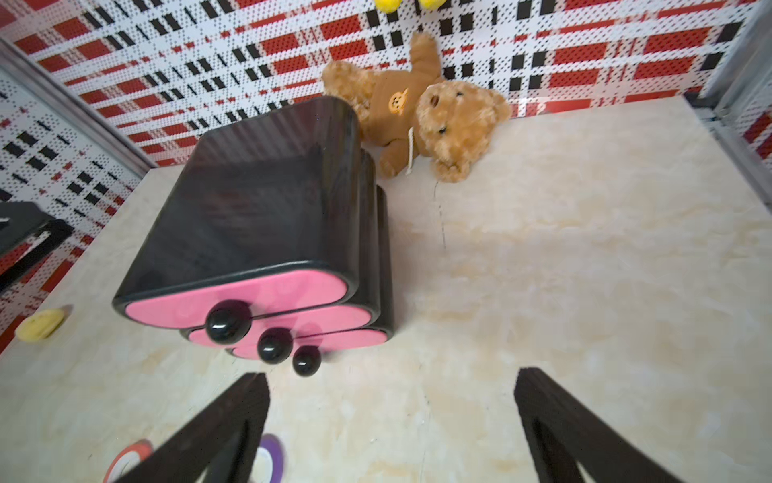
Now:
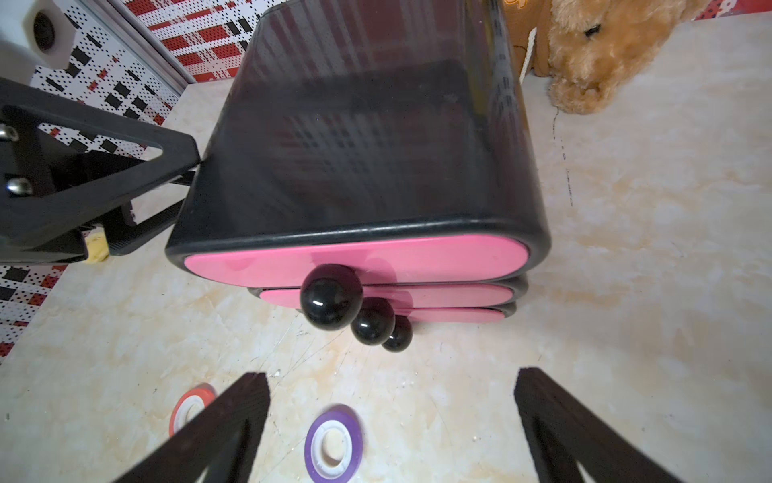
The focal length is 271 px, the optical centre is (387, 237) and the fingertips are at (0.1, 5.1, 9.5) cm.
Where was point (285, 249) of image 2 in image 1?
[197, 291]
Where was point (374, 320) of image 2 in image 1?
[275, 344]
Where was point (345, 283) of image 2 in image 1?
[237, 311]
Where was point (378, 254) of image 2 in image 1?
[254, 289]
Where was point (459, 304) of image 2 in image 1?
[340, 327]
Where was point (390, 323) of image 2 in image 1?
[289, 346]
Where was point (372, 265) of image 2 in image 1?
[254, 298]
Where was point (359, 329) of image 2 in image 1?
[263, 352]
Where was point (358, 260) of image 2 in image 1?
[244, 295]
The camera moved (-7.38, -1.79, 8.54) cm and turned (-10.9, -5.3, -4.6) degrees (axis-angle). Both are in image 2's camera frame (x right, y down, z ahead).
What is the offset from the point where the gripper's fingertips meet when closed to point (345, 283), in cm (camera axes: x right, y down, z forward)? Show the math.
Match in image 1: (237, 311)
Lens distortion: small
Corrected for the turn = (237, 311) rotated by (10.9, 5.3, 4.6) degrees = (269, 245)
Shift in x = 269 − 345 = -76 px
Pixels from centre = 269 − 387 = -118 px
Depth = (focal length × move right − pixels from centre × move ahead) ÷ shift = (271 × (-7.38) − (-118) × 8.54) ÷ (-76) = (-1999.98 − (-1007.72)) ÷ (-76) = -992.26 ÷ (-76) = 13.1 cm
Right of the camera = (x − centre x) × depth ÷ focal length = (345 − 387) × 13.1 ÷ 271 = -2.0 cm
Down from the camera = (y − centre y) × depth ÷ focal length = (283 − 237) × 13.1 ÷ 271 = 2.2 cm
Offset = (right, down, depth) − fingertips = (-2.0, 2.2, 13.1) − (0.1, 5.1, 9.5) = (-2.1, -2.9, 3.6) cm
Between the fingers? no
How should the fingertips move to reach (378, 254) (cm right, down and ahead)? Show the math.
Match in image 1: (254, 289)
Lens distortion: small
Corrected for the turn = (254, 289) rotated by (10.9, 5.3, 4.6) degrees = (284, 227)
Shift in x = 284 − 378 = -94 px
Pixels from centre = 284 − 387 = -103 px
Depth = (focal length × move right − pixels from centre × move ahead) ÷ shift = (271 × (-7.38) − (-103) × 8.54) ÷ (-94) = (-1999.98 − (-879.62)) ÷ (-94) = -1120.36 ÷ (-94) = 11.9 cm
Right of the camera = (x − centre x) × depth ÷ focal length = (378 − 387) × 11.9 ÷ 271 = -0.4 cm
Down from the camera = (y − centre y) × depth ÷ focal length = (254 − 237) × 11.9 ÷ 271 = 0.7 cm
Offset = (right, down, depth) − fingertips = (-0.4, 0.7, 11.9) − (0.1, 5.1, 9.5) = (-0.5, -4.4, 2.4) cm
Between the fingers? no
